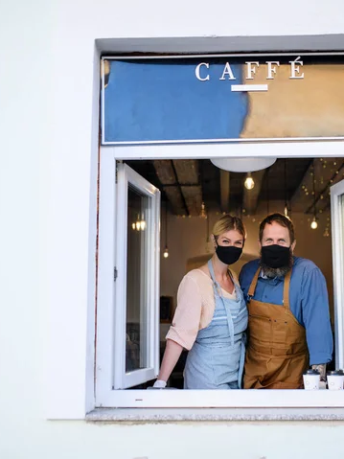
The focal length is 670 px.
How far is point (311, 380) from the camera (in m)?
3.71
